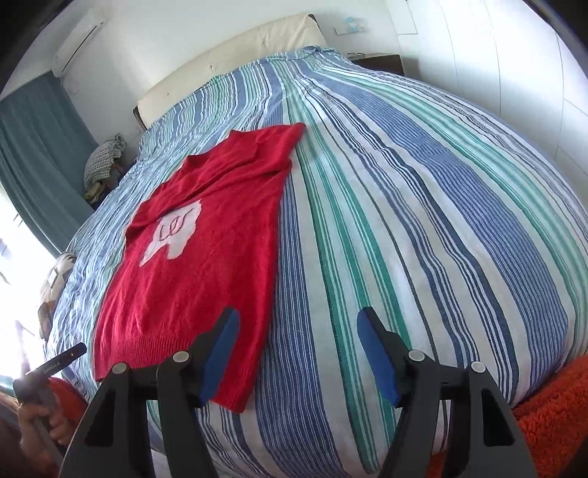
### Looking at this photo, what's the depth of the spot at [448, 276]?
5.2 in

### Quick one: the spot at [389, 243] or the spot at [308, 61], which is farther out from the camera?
the spot at [308, 61]

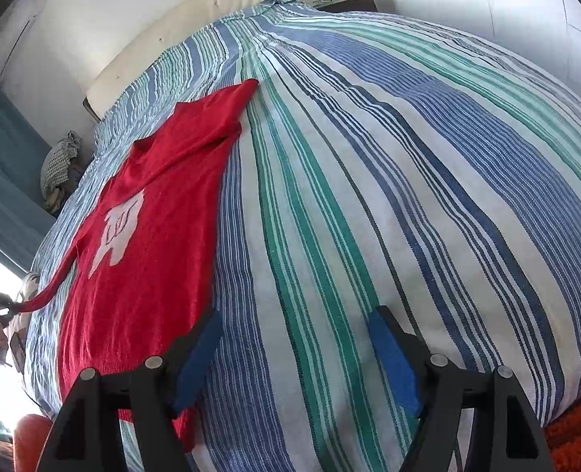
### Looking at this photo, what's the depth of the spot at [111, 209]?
13.1 in

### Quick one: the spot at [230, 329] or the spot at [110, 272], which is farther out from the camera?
the spot at [110, 272]

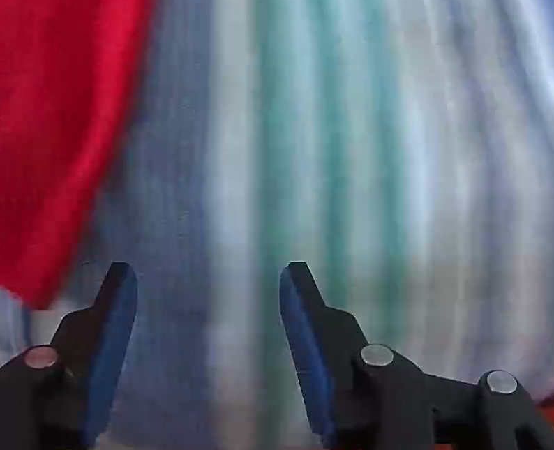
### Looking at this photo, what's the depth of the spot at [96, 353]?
3.1 in

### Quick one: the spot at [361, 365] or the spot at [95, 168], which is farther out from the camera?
the spot at [95, 168]

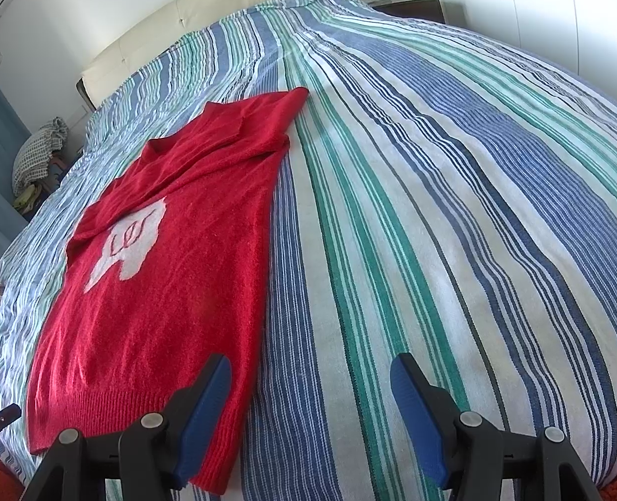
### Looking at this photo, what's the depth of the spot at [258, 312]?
6.5 in

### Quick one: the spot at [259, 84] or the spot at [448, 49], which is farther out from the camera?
the spot at [259, 84]

